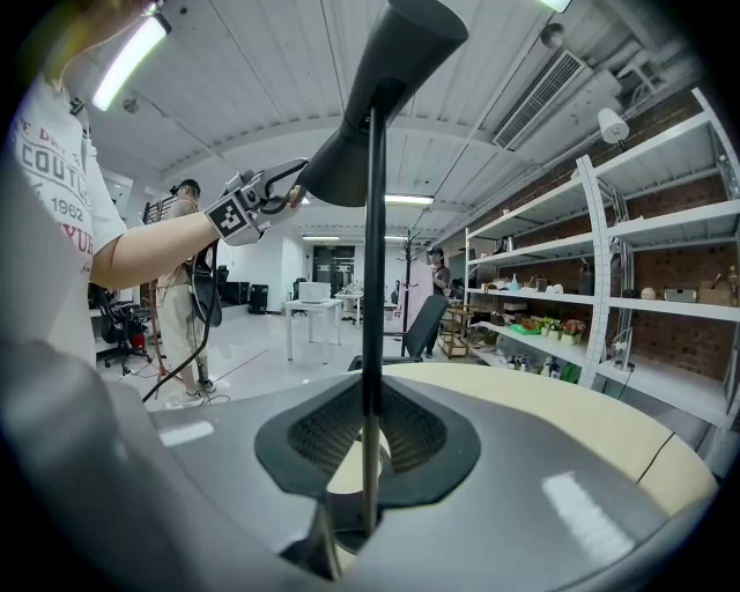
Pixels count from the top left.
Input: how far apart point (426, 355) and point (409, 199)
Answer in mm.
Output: 2568 mm
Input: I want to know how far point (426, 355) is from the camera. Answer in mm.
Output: It's roughly 2574 mm from the lens.
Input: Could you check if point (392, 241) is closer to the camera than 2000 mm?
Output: no
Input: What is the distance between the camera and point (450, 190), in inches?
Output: Somewhere near 114 in.
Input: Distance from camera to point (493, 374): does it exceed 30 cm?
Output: yes
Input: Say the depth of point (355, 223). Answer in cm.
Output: It's 456 cm away.
